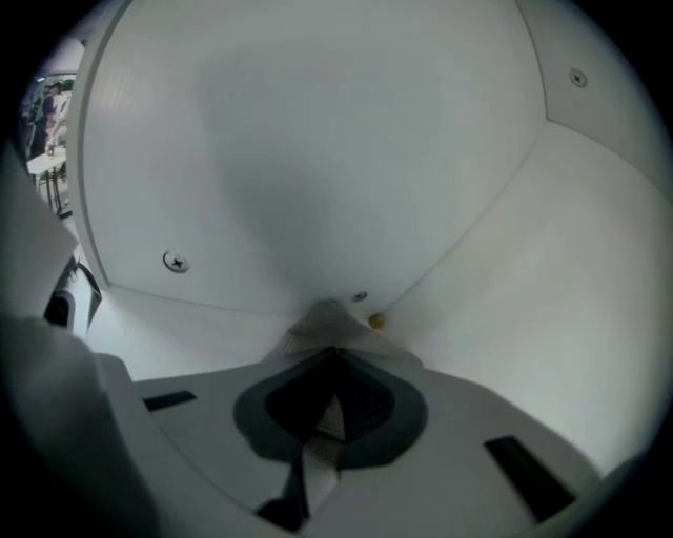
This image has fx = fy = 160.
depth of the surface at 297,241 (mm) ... 76
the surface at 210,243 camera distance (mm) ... 61
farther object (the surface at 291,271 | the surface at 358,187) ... surface at 291,271
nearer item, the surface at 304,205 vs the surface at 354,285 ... surface at 304,205
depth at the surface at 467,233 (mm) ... 117
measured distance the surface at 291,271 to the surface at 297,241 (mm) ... 21
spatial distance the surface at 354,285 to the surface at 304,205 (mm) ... 72
